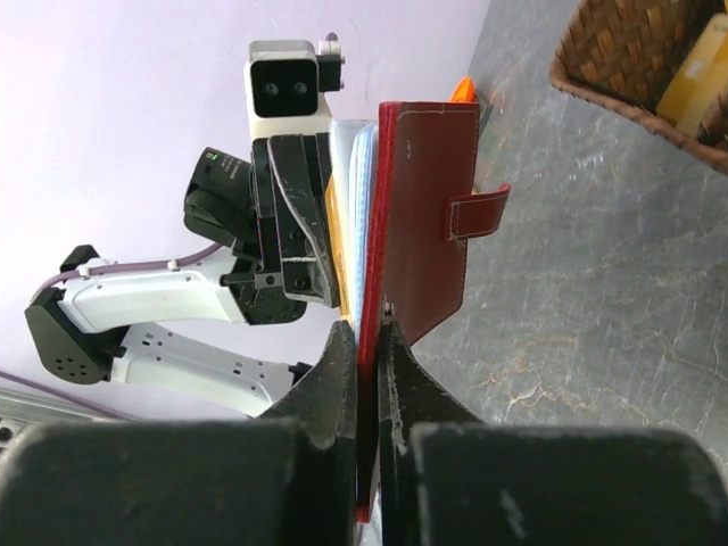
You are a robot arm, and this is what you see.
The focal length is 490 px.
1. Looking at this photo, is the spot at x=155, y=358 farther from the camera than the spot at x=680, y=36? (Y/N)
Y
2. What is the true 3D distance from the spot at x=336, y=371 to the spot at x=621, y=312?
Roughly 23.8 cm.
3. The spot at x=211, y=208 or the spot at x=336, y=371, farther from camera?
The farther one is the spot at x=211, y=208.
4. Please report the distance between the lens and the spot at x=561, y=98.
It's roughly 43.8 cm from the lens.
5. i need the depth for the spot at x=328, y=155
Somewhere near 30.1 cm.
6. dist the spot at x=155, y=358 to the spot at x=561, y=98?
Best guess: 48.9 cm.
7. How far does the spot at x=621, y=312 lie from the point of view of this shot?
Looks like 28.1 cm.
